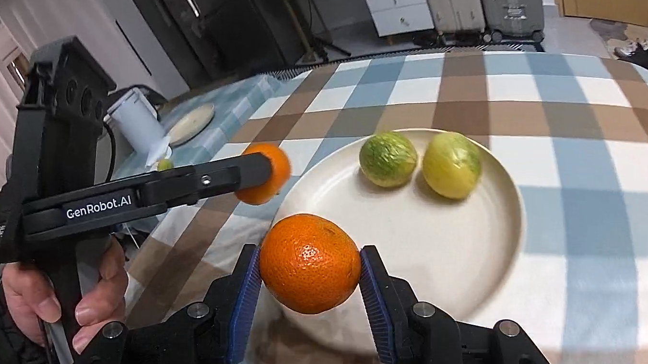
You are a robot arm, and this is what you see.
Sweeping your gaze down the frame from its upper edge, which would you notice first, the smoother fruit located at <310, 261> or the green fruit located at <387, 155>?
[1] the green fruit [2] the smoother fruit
[1] the green fruit
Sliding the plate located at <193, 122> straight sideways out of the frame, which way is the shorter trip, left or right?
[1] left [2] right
[1] left
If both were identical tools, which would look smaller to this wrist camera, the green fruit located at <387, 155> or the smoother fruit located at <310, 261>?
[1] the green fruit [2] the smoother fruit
[1] the green fruit
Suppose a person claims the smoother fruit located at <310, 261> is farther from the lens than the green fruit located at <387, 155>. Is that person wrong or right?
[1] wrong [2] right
[1] wrong
